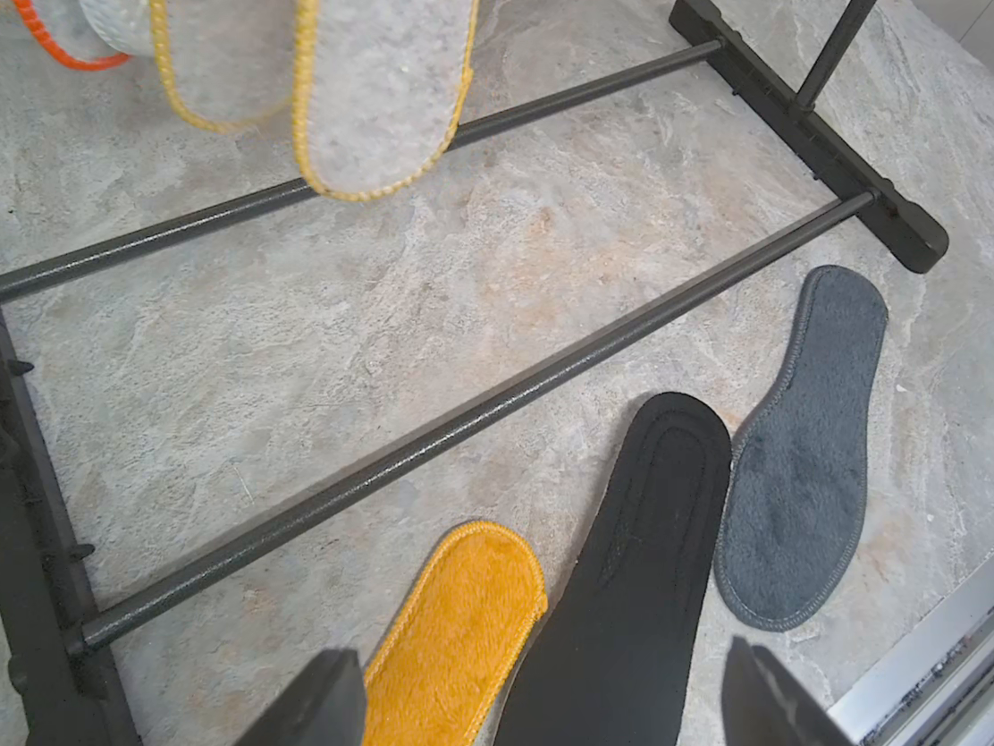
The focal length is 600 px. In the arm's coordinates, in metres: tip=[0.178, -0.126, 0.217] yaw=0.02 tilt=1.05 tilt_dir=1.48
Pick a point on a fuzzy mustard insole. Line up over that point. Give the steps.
Fuzzy mustard insole: at (442, 663)
Going straight down, the gripper lands at: (463, 710)
Offset right in the picture ≈ -0.011 m
Offset up in the picture ≈ 0.017 m
Picture right, in the arm's axes = (cos(yaw), sin(yaw)) = (cos(0.02), sin(0.02)) = (1.000, 0.020)
Picture up, in the arm's axes = (-sin(yaw), cos(yaw)) = (-0.020, 1.000)
Move = offset right × picture right + offset up × picture up = -0.011 × (1.000, 0.020) + 0.017 × (-0.020, 1.000) = (-0.011, 0.017) m
Target = tip + move = (0.178, -0.126) + (-0.011, 0.017) = (0.167, -0.109) m
Length of the move = √((-0.011)² + 0.017²) = 0.02025 m
Lined up before the move (within 0.02 m)? 0.02025 ≥ 0.02, so no
